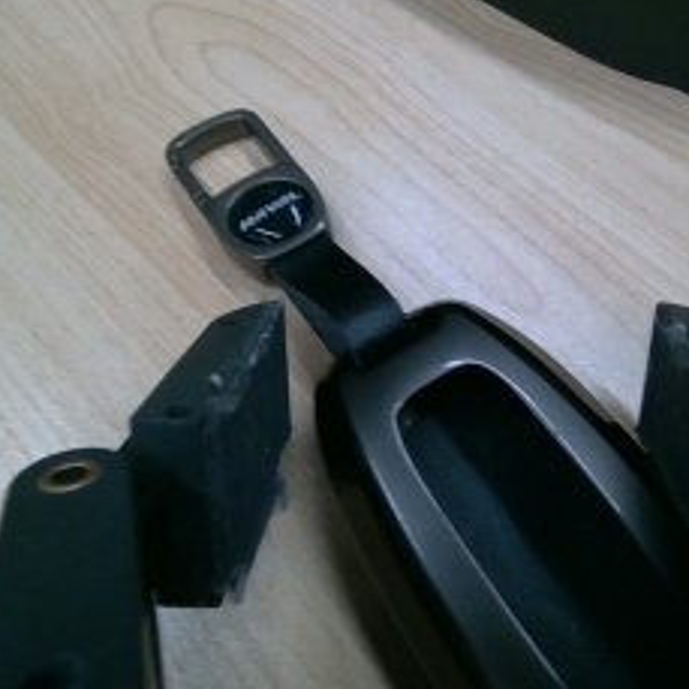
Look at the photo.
the short black strap at 356,317_width = 1.1cm
viewer distance to the short black strap at 356,317 = 9.1cm
